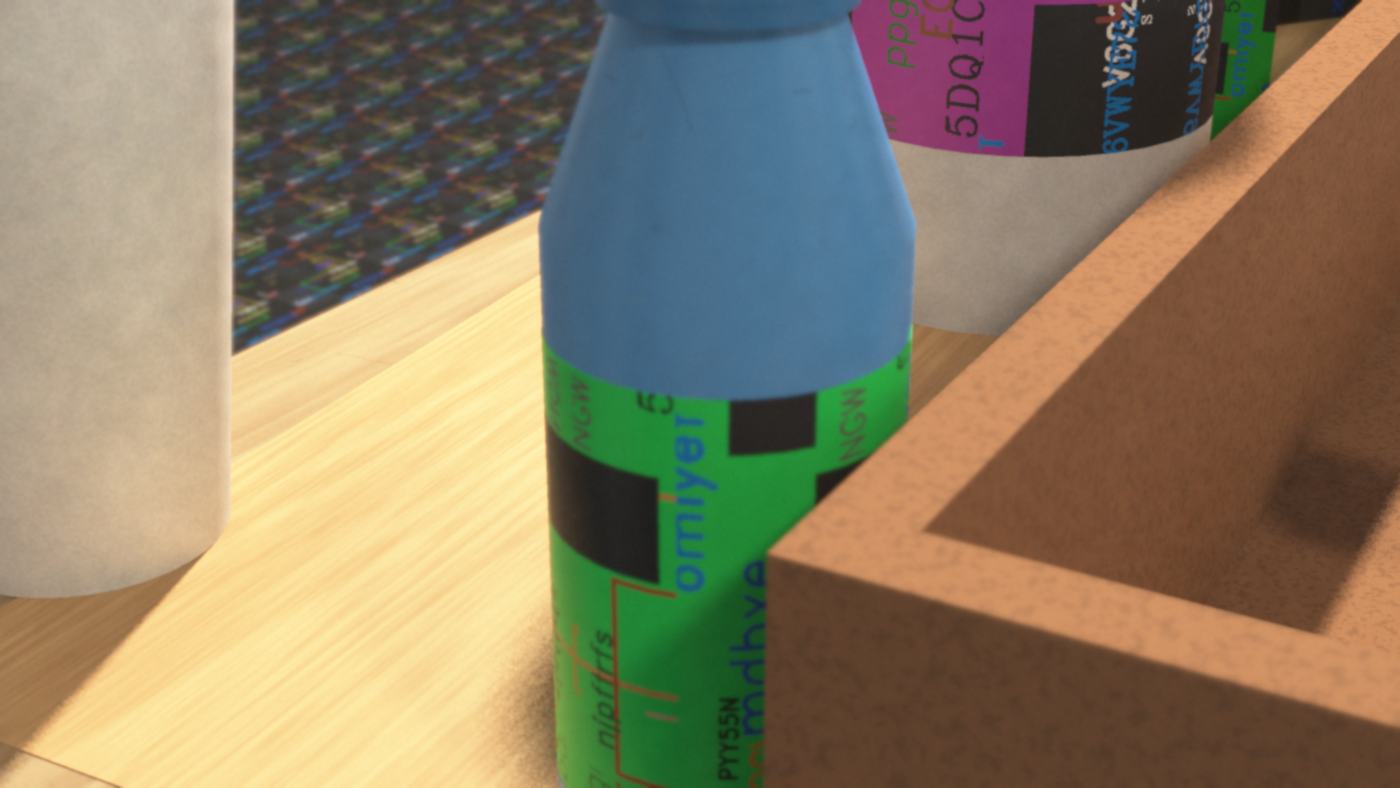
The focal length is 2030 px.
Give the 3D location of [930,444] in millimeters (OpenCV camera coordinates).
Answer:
(25, 5, 219)

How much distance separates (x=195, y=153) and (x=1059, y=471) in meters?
0.150

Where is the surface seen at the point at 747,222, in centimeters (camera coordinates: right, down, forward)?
(0.5, -1.8, 21.8)

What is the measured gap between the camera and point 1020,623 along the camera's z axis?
0.186 metres

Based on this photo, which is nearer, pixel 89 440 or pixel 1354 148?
pixel 89 440

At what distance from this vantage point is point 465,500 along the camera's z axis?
0.366m

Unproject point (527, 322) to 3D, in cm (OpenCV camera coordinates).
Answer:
(-3.7, -1.5, 44.0)

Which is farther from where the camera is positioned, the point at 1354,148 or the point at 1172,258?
the point at 1354,148

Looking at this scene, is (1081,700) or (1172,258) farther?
(1172,258)

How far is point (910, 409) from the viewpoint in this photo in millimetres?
400

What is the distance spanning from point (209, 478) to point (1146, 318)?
0.166 m

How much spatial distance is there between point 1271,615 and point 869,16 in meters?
0.159

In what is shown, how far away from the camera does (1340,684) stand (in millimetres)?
177

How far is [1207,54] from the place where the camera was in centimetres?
42.6

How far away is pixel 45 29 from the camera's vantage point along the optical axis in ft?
0.946

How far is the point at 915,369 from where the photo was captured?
41.8 centimetres

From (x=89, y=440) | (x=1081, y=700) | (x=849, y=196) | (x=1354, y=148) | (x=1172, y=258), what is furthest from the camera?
(x=1354, y=148)

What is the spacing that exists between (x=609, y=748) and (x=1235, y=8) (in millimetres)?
299

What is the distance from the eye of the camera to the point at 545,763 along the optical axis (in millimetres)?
294

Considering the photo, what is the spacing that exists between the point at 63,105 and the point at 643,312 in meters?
0.118

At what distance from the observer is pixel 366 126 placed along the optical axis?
9.768 ft

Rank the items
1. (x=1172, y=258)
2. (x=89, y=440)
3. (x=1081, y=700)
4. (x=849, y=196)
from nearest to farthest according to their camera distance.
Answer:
(x=1081, y=700)
(x=849, y=196)
(x=1172, y=258)
(x=89, y=440)

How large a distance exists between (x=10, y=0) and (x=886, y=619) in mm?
165
